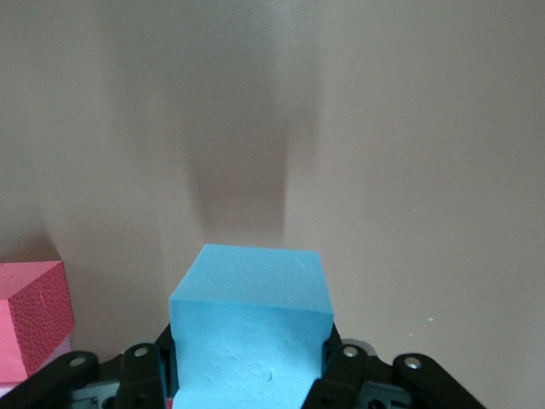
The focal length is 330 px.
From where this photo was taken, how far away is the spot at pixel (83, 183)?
Depth: 243 mm.
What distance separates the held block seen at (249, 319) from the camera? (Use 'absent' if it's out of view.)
I'd say 116 mm.
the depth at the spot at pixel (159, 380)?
Close to 92 mm.
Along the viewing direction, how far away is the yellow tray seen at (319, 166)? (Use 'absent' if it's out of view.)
absent
